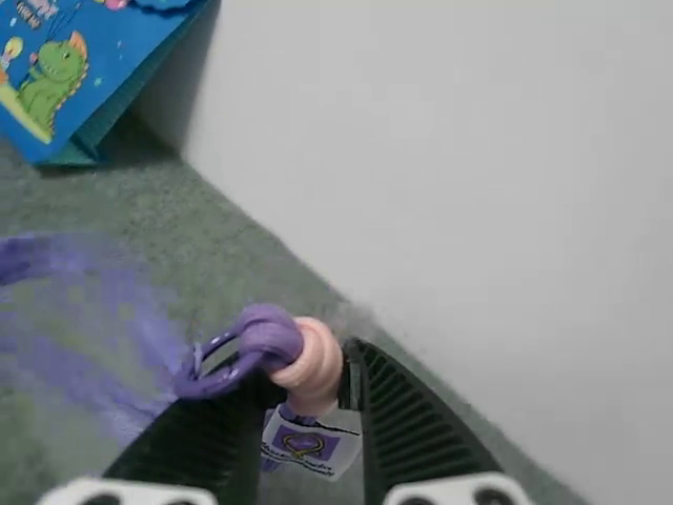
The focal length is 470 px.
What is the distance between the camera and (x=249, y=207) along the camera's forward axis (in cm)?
58.3

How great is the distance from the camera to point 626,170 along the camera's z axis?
1.176ft

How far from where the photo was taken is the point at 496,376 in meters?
0.478

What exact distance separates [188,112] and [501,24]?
1.239 feet

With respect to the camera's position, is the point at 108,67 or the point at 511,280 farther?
the point at 108,67

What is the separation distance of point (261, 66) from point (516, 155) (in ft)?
0.921

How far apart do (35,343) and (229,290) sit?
6.79 inches

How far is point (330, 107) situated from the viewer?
1.558 ft

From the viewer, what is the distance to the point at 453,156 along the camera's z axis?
0.425 m

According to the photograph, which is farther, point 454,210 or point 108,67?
point 108,67

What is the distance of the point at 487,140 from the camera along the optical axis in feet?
1.328

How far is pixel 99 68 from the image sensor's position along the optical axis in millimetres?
498

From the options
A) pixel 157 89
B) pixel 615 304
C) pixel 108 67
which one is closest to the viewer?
pixel 615 304

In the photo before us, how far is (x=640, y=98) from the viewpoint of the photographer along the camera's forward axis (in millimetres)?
339

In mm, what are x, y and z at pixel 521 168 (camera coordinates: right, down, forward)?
(145, -71, 398)

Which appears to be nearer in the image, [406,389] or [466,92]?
[406,389]

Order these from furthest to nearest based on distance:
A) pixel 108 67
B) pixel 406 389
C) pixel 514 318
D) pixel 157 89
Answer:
pixel 157 89 > pixel 108 67 > pixel 514 318 > pixel 406 389

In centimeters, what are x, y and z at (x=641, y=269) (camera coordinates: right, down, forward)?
(23.2, 1.3, 37.5)

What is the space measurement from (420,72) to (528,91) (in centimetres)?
9.4

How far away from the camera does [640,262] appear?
0.374 meters

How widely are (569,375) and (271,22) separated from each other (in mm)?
445

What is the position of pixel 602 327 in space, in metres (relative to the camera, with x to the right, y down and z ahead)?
(0.218, 0.064, 0.407)

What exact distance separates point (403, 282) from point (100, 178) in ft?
1.164
